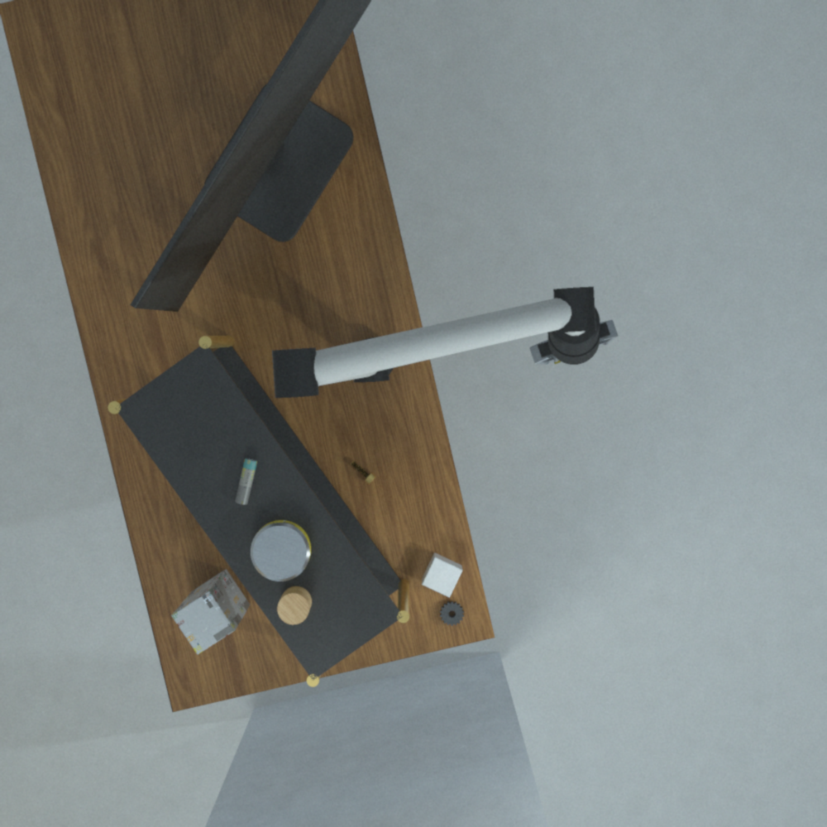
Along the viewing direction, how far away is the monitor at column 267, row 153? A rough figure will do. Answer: 7 feet.
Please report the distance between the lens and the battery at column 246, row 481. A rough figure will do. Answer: 7 feet.
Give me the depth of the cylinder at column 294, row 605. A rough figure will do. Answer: 7 feet.
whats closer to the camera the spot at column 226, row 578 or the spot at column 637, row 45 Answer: The spot at column 226, row 578.
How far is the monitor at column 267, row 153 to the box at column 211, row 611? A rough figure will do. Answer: 2 feet.
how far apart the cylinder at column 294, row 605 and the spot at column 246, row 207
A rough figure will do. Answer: 2 feet.
